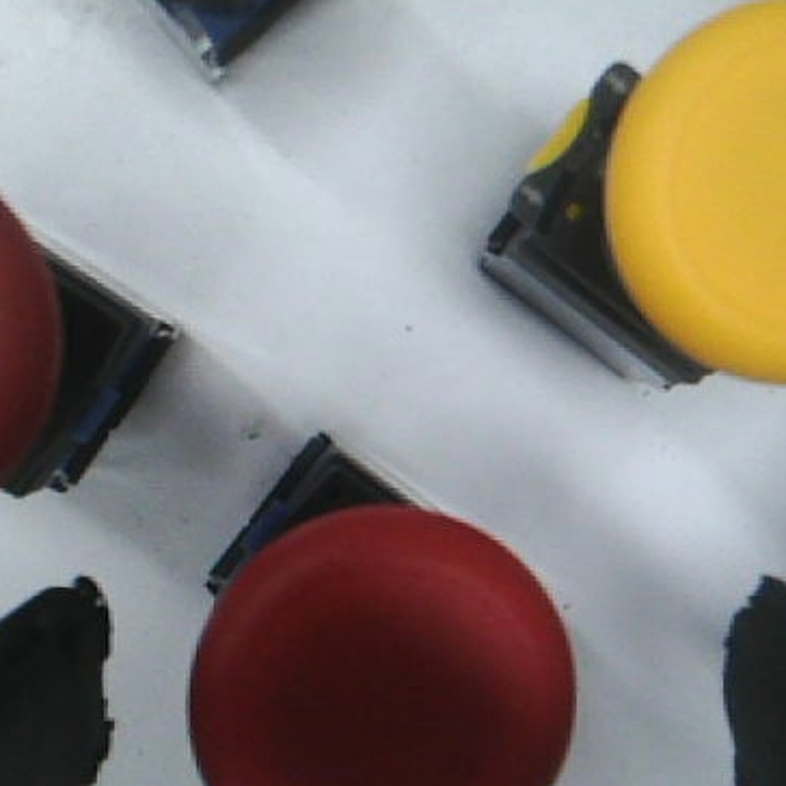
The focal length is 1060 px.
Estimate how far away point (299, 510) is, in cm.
16.7
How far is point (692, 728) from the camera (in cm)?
18.6
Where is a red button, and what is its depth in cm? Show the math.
Location: (385, 676)
Endpoints: (204, 640), (563, 760)
Span in pixels = √((563 − 204)² + (760 − 640)²) = 379 px
Actual span ≈ 3.8 cm
Distance from the camera = focal length × actual span / span in pixels = 1060 × 3.8 / 379 = 10.6 cm
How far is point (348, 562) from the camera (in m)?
0.102
